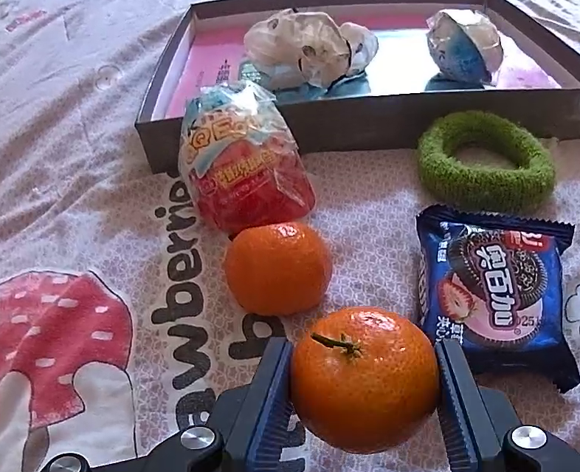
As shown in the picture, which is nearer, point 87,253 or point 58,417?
point 58,417

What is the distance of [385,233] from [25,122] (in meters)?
0.29

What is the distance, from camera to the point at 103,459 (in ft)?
0.47

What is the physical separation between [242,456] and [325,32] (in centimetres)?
23.4

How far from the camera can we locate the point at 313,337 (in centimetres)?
10.8

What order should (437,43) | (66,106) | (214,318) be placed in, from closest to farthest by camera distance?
(214,318) < (437,43) < (66,106)

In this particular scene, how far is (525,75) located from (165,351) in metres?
0.31

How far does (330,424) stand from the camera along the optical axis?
98 millimetres

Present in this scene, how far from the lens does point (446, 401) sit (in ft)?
0.30

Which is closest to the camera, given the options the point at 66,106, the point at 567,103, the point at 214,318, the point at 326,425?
the point at 326,425

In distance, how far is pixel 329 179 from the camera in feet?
0.77

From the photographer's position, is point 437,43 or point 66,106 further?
point 66,106

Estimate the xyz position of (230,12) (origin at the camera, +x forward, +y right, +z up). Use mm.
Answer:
(399, -64, 212)

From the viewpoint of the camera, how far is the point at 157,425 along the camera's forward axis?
5.99 inches

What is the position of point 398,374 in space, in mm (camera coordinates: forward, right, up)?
(97, 24, -31)

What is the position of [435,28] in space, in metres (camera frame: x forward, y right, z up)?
(0.280, 0.096, 0.144)

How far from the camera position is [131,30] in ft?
1.40

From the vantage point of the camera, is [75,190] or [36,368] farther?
[75,190]

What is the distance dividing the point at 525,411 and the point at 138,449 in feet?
0.46

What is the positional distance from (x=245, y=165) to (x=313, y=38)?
0.376 ft

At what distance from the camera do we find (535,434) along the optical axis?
68mm

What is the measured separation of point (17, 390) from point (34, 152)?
7.34 inches

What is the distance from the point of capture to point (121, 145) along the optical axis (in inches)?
10.91
